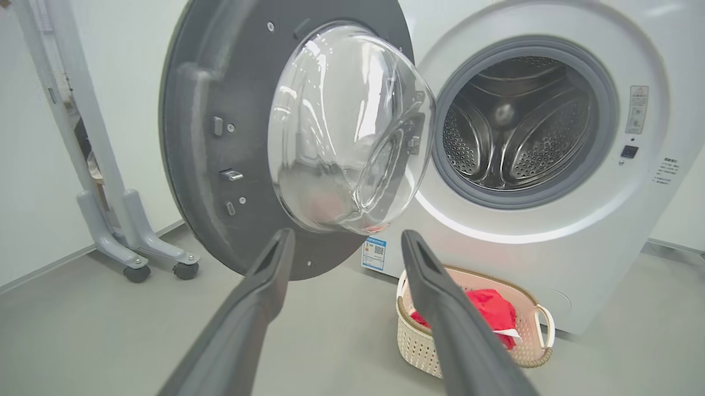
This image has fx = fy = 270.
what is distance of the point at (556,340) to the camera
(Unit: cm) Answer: Approximately 61.9 cm.
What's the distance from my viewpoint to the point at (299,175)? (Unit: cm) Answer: Roughly 31.7 cm.
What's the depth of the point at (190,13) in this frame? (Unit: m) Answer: Somewhere near 0.203 m.
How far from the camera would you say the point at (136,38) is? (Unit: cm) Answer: Maybe 66.7 cm.
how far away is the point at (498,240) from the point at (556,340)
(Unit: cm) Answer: Roughly 28.1 cm in a straight line.
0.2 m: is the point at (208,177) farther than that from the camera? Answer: Yes
